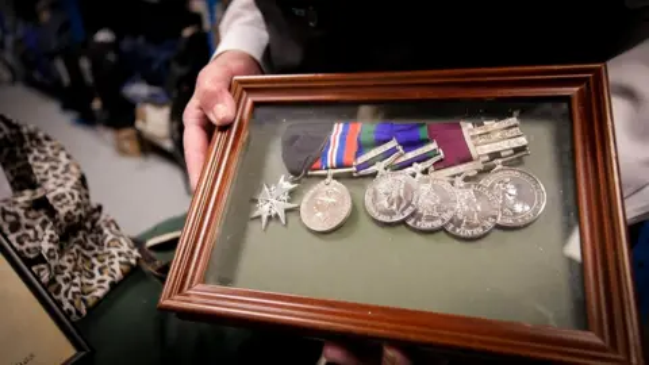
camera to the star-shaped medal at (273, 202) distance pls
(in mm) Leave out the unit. 420
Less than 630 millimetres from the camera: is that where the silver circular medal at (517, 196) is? yes
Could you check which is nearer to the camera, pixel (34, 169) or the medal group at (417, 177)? medal group at (417, 177)
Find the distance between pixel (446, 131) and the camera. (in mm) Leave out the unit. 410
